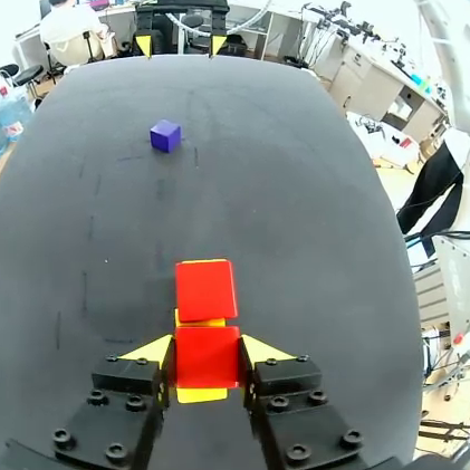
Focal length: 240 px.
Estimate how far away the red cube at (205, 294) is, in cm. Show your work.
Real size ≈ 3.1 cm
Edge pixels: (203, 260), (208, 319)
Size in the image = √((208 - 203)² + (319 - 260)²) = 59 px
Distance from the camera = focal length × real size / size in the image = 240 × 3.1 / 59 = 12.6 cm
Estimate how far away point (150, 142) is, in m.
0.312
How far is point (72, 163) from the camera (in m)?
0.289
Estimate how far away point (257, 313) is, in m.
0.234
